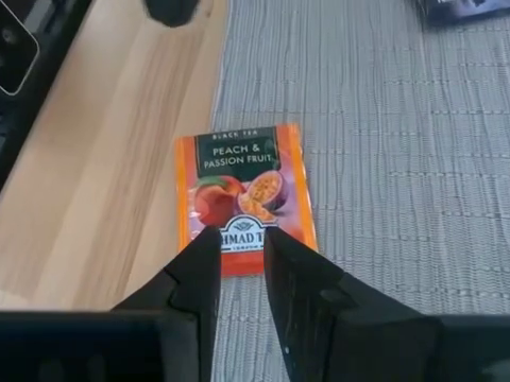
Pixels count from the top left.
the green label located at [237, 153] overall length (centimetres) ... 4.3
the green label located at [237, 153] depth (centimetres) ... 18.3
